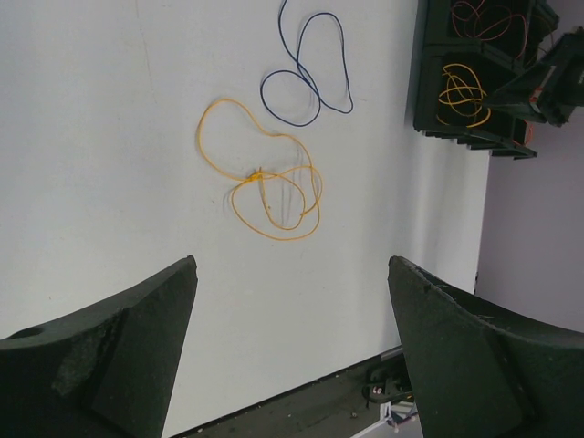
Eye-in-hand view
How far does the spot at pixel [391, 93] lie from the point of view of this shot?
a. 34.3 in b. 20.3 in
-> b
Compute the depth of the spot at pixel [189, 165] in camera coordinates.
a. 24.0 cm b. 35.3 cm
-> b
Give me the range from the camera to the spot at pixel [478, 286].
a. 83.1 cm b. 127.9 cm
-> a
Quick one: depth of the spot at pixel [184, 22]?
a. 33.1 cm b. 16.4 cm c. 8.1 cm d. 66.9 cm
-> a
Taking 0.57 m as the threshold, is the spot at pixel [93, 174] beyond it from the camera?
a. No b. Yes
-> a
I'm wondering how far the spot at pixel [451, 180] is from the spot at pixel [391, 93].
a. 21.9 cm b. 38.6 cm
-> a
